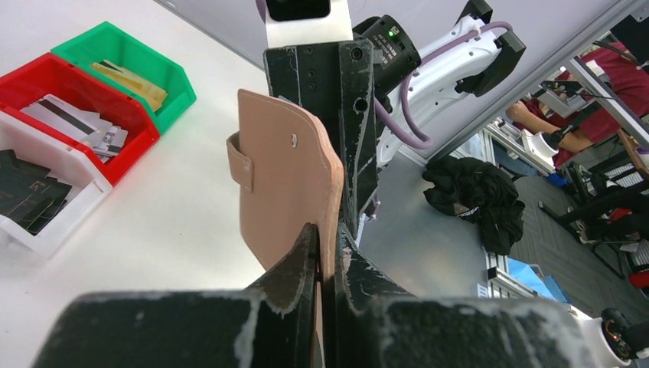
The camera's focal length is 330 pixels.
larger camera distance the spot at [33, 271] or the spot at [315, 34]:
spot at [33, 271]
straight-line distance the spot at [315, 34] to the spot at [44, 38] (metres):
0.62
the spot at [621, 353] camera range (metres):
0.78
